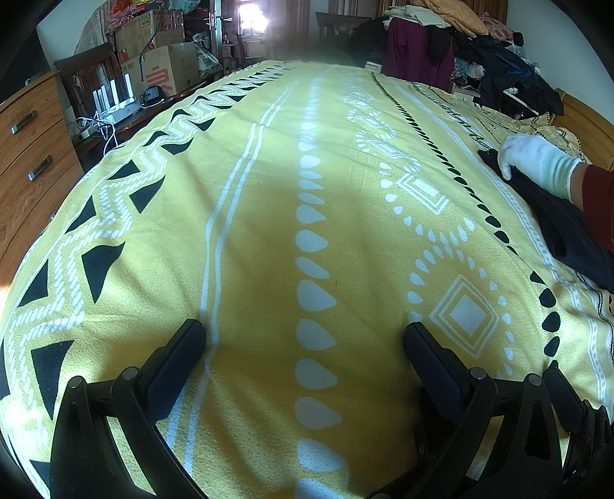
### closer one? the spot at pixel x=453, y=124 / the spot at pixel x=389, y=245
spot at pixel x=389, y=245

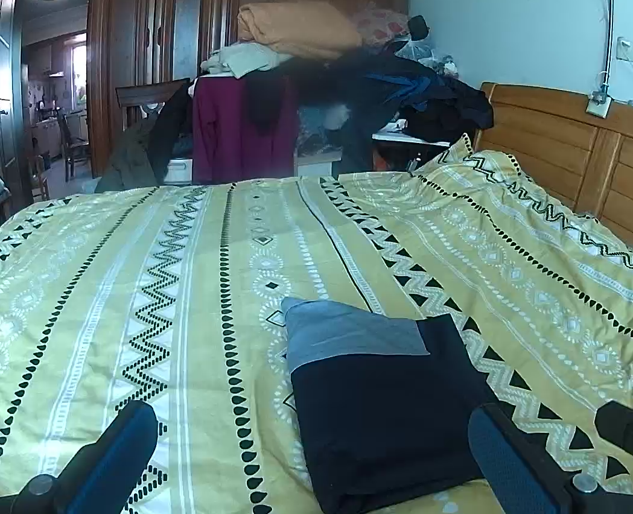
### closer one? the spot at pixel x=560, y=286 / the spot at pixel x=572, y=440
spot at pixel x=572, y=440

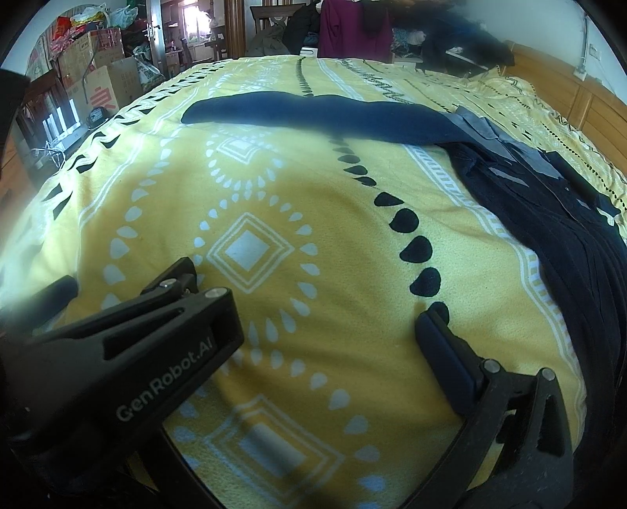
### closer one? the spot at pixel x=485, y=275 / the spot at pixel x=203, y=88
spot at pixel x=485, y=275

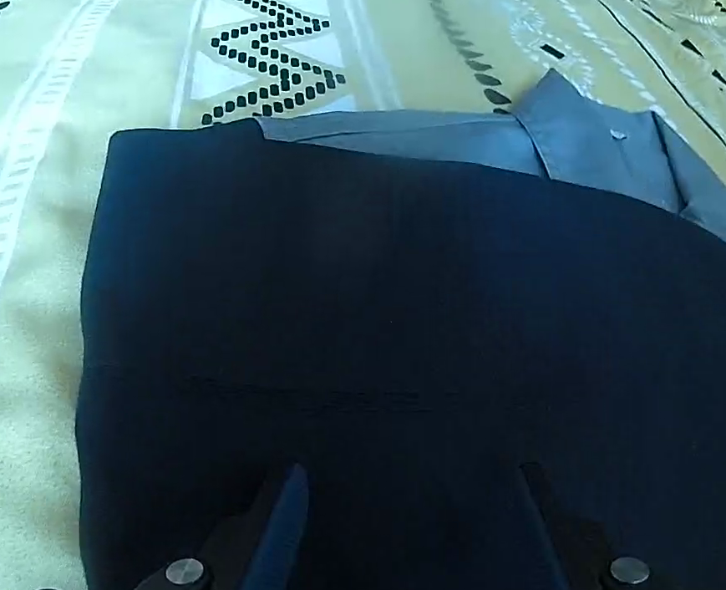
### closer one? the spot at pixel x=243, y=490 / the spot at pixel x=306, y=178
spot at pixel x=243, y=490

